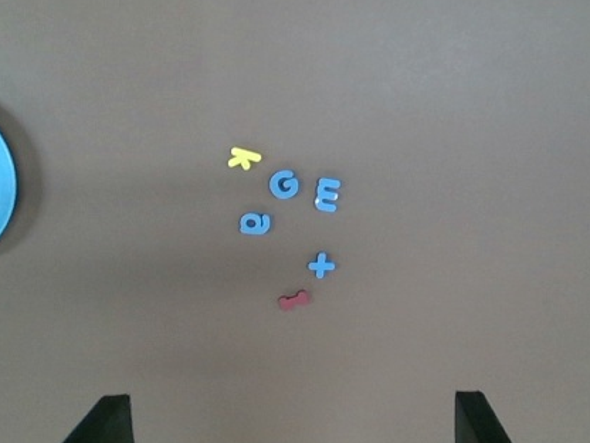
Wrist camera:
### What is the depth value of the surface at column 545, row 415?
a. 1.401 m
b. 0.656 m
b.

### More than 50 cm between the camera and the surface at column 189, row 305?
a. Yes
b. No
a.

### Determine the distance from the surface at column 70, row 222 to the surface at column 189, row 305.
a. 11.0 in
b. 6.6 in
b.

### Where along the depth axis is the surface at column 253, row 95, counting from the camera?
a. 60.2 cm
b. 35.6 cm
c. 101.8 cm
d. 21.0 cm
a.

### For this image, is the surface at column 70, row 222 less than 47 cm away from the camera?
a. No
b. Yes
a.

